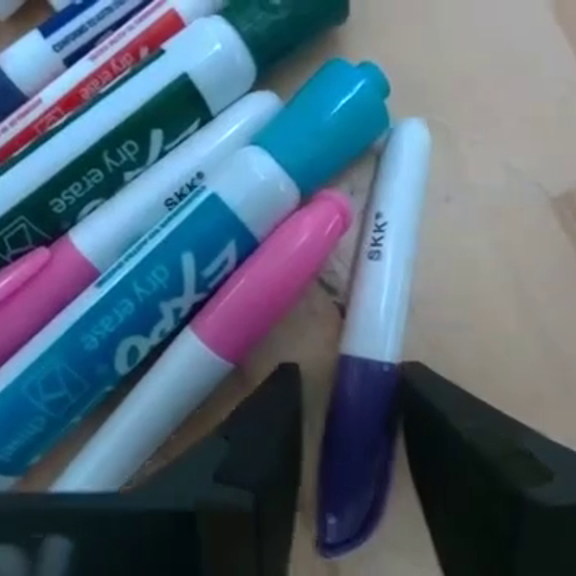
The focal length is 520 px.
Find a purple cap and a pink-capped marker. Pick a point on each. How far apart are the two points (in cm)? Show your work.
Purple cap: pixel (357, 445), depth ~ 10.0 cm
Pink-capped marker: pixel (261, 290), depth ~ 10.0 cm
Difference in the image plane ~ 3.5 cm
Depth difference = 10.0 - 10.0 = 0.0 cm
Distance = sqrt(difference in the image plane**2 + depth difference**2) = sqrt(3.5**2 + 0.0**2) = 3.5 cm
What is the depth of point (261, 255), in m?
0.10
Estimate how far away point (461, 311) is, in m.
0.11
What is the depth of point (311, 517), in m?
0.11
